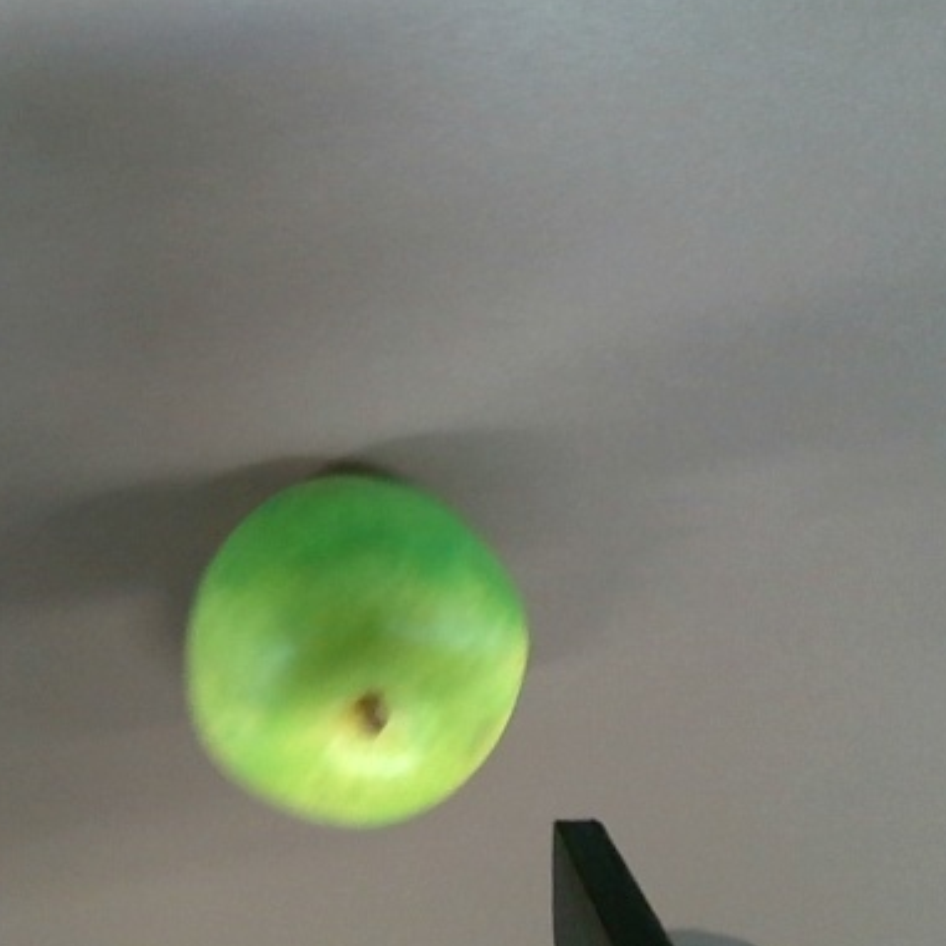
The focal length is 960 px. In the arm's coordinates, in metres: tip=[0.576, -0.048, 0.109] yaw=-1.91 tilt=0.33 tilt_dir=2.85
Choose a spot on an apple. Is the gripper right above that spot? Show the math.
Apple: at (361, 646)
Where the gripper would land: (277, 662)
Error right in the image ≈ 0.019 m
Error up in the image ≈ 0.003 m
Image right, in the arm's axes = (cos(yaw), sin(yaw)) = (cos(-1.91), sin(-1.91)) = (-0.333, -0.943)
Image up, in the arm's axes = (-sin(yaw), cos(yaw)) = (0.943, -0.333)
Move = error right × image right + error up × image up = 0.019 × (-0.333, -0.943) + 0.003 × (0.943, -0.333) = (-0.003, -0.019) m
New position = tip + move = (0.576, -0.048) + (-0.003, -0.019) = (0.573, -0.067) m
Distance to move = √((-0.003)² + (-0.019)²) = 0.019 m
Lined up (within 0.02 m)? 0.019 < 0.02, so yes
